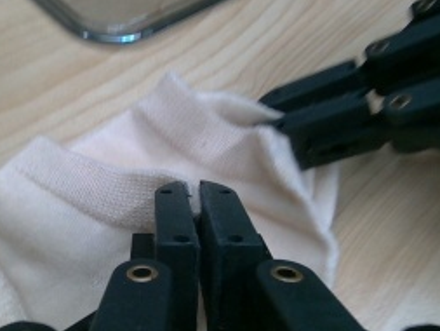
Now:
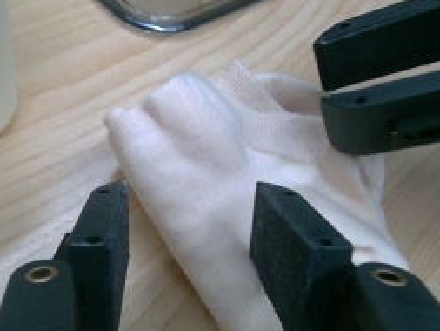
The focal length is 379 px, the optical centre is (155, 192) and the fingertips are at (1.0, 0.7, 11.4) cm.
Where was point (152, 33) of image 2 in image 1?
[105, 45]
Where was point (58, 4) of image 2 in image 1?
[7, 21]
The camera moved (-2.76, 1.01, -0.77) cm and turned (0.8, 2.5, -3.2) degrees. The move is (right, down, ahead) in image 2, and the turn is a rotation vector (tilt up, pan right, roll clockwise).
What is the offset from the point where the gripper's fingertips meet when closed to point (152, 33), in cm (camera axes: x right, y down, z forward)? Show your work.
In image 1: (105, 45)
Lens distortion: small
With the camera's turn undone = (105, 45) rotated by (-0.8, -2.5, 3.2) degrees = (97, 47)
Disparity in x = 97 - 152 = -55 px
Pixels from centre = 97 - 155 = -58 px
Depth = (focal length · move right - pixels from centre · move ahead) / disparity = (379 · (-2.76) - (-58) · (-0.77)) / (-55) = (-1046.04 - 44.66) / (-55) = -1090.7 / (-55) = 19.8 cm
Right of the camera = (x - centre x) · depth / focal length = (152 - 155) · 19.8 / 379 = -0.2 cm
Down from the camera = (y - centre y) · depth / focal length = (33 - 192) · 19.8 / 379 = -8.3 cm
From the fingertips = (right, down, depth) - fingertips = (-0.2, -8.3, 19.8) - (1.0, 0.7, 11.4) = (-1.2, -9.0, 8.4) cm
Is that point where the fingertips would close? no
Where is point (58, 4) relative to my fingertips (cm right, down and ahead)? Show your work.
In image 1: (7, 21)
Lens distortion: small
With the camera's turn undone = (7, 21) rotated by (-0.8, -2.5, 3.2) degrees = (-2, 16)
Disparity in x = -2 - 58 = -60 px
Pixels from centre = -2 - 155 = -157 px
Depth = (focal length · move right - pixels from centre · move ahead) / disparity = (379 · (-2.76) - (-157) · (-0.77)) / (-60) = (-1046.04 - 120.89) / (-60) = -1166.93 / (-60) = 19.4 cm
Right of the camera = (x - centre x) · depth / focal length = (58 - 155) · 19.4 / 379 = -5.0 cm
Down from the camera = (y - centre y) · depth / focal length = (4 - 192) · 19.4 / 379 = -9.6 cm
From the fingertips = (right, down, depth) - fingertips = (-5.0, -9.6, 19.4) - (1.0, 0.7, 11.4) = (-6.0, -10.3, 8.0) cm
Is that point where the fingertips would close? no
